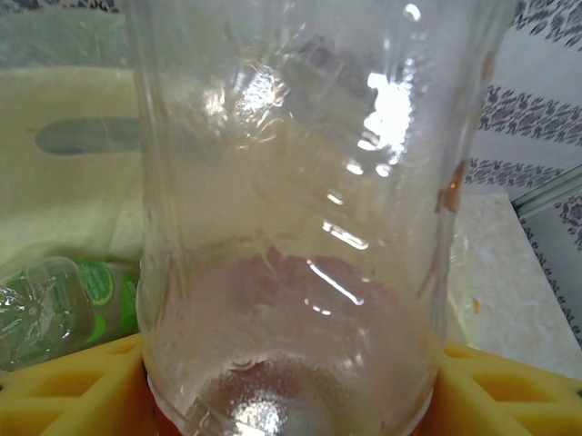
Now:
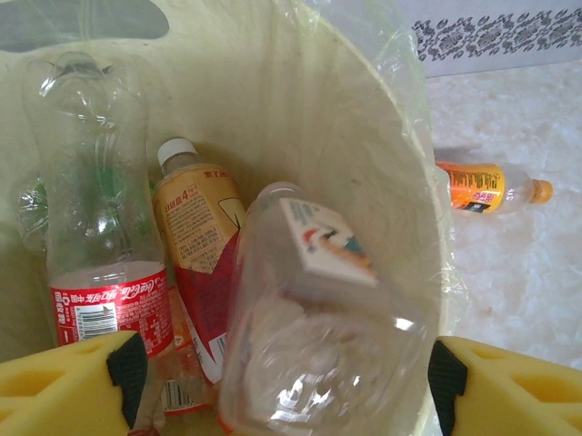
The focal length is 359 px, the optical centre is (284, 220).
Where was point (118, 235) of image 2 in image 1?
hidden
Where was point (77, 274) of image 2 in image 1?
hidden
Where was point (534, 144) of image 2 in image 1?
[461, 261]
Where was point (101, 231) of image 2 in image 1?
hidden
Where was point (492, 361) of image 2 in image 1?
on the gripper
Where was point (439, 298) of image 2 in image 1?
out of view
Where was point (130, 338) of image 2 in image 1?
on the gripper
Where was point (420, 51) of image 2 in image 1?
hidden
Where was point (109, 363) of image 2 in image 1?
on the gripper
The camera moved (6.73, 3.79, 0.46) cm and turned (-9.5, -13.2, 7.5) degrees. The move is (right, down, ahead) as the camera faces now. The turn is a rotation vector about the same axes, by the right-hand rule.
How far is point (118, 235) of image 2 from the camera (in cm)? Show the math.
Same point in image 1: hidden, so can't triangulate
Estimated depth ≈ 19.3 cm
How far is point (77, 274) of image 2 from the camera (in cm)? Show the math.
Same point in image 1: hidden, so can't triangulate
Estimated depth ≈ 18.2 cm
